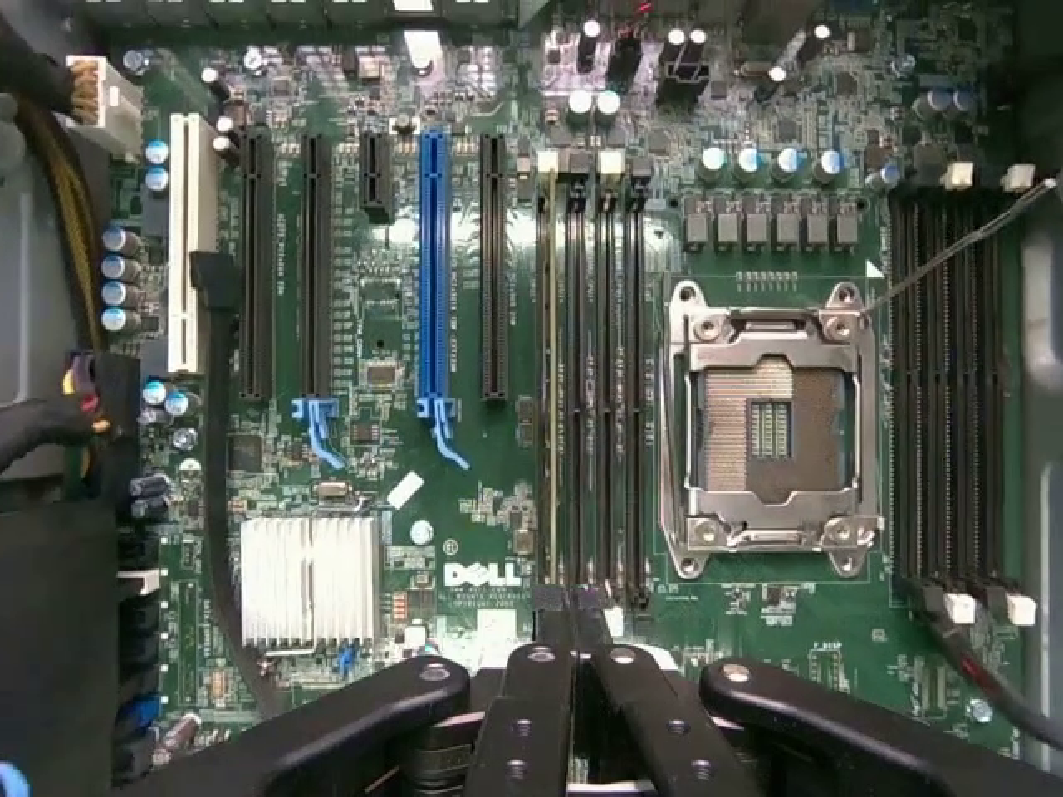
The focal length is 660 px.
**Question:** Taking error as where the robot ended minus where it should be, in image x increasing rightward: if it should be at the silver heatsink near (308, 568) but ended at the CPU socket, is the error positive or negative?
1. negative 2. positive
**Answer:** 2.

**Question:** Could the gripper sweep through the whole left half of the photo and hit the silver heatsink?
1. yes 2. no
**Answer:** 1.

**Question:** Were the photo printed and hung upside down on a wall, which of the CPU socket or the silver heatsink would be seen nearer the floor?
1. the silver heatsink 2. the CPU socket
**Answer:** 2.

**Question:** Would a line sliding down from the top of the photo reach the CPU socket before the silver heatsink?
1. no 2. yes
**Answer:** 2.

